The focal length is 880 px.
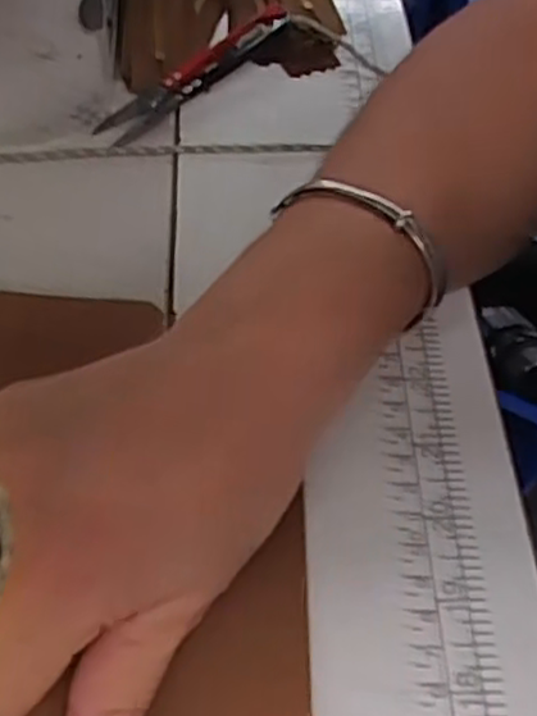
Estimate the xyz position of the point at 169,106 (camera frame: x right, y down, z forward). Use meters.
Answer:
(-0.043, -0.110, 0.380)

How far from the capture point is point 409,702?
249mm

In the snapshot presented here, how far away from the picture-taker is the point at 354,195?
10.88 inches

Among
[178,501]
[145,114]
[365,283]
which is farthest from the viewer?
[145,114]

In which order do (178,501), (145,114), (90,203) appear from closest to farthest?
(178,501)
(90,203)
(145,114)

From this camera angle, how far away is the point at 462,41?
0.31 metres

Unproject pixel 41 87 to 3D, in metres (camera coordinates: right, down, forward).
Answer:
(-0.091, -0.108, 0.345)

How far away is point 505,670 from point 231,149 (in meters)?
0.22

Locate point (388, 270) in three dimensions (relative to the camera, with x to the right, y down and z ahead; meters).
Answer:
(0.036, -0.026, 0.266)

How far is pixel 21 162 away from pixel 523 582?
0.25m

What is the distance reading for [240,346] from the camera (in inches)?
9.28

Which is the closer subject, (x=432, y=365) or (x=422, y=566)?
(x=422, y=566)

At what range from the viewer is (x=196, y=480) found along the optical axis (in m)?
0.22

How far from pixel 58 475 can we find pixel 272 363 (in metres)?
0.06

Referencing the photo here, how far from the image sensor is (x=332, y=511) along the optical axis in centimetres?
27.8

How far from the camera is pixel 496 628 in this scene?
0.26m

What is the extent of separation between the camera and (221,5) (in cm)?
42.1

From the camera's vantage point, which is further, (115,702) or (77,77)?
(77,77)

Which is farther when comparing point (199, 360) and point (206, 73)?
point (206, 73)

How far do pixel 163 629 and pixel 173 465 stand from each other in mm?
43

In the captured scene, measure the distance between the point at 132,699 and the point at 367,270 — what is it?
13.3 centimetres

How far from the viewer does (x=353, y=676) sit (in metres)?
0.25

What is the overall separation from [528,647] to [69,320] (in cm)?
18.3
